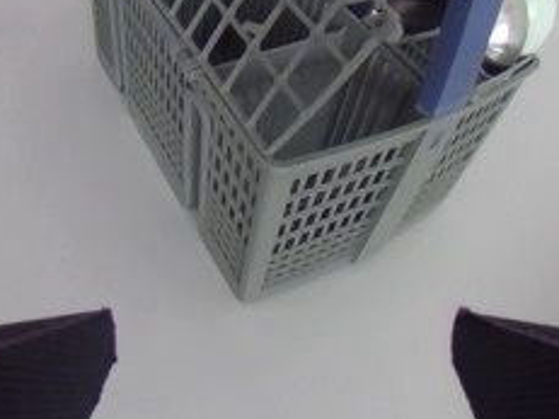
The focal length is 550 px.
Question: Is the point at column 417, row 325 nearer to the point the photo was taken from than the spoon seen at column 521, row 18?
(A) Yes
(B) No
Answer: B

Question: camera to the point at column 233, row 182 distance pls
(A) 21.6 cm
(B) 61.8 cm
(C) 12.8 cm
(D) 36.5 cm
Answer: A

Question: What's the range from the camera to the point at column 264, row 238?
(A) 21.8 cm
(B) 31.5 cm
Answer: A

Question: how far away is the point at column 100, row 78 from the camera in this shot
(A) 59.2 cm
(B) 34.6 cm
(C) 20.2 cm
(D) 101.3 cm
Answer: B

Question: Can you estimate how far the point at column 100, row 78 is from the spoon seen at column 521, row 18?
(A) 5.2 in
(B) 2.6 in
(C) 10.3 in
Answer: C

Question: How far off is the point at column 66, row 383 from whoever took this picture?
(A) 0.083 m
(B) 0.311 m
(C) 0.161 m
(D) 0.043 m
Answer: A

